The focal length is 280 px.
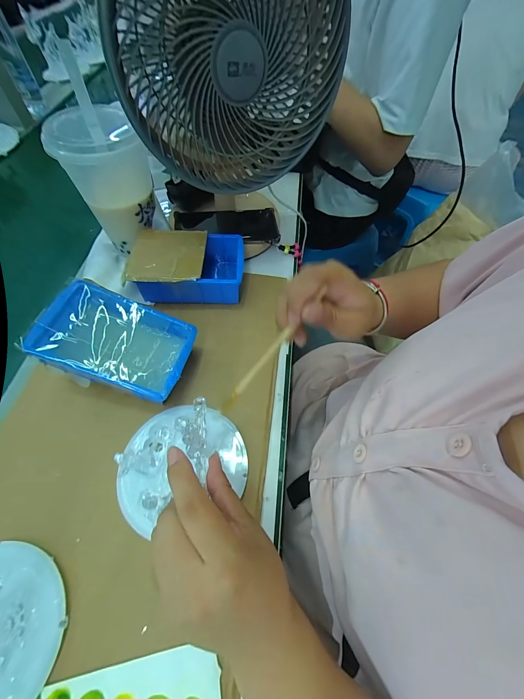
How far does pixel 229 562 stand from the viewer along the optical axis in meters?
0.153

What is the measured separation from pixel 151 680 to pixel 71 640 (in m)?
0.073

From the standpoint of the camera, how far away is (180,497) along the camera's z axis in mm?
163

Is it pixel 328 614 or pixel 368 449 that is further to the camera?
pixel 328 614

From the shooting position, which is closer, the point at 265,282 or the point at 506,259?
the point at 506,259

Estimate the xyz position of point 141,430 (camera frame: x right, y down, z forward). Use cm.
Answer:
(-13.0, 8.7, 30.3)

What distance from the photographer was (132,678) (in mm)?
221

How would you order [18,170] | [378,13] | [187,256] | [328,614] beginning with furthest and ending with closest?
[18,170] > [378,13] > [187,256] > [328,614]

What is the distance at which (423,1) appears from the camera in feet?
1.268

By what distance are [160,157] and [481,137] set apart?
1.116 meters

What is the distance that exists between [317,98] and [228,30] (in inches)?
4.27

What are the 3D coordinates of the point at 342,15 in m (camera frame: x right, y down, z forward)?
(0.075, -0.308, 0.259)

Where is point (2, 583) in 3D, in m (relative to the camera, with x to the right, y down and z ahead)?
(-0.219, 0.197, 0.237)

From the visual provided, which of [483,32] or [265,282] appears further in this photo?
[483,32]

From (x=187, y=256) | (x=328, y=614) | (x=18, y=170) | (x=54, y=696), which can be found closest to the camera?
(x=54, y=696)

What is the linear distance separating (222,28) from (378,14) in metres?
0.365

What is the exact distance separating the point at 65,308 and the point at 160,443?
17.5 centimetres

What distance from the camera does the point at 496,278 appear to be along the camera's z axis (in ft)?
0.821

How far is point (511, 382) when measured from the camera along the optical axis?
16.8 centimetres

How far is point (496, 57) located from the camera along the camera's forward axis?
0.769 meters

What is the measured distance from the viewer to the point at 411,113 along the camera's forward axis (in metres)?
0.461

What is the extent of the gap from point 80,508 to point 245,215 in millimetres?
464

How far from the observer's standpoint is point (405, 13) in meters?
0.404
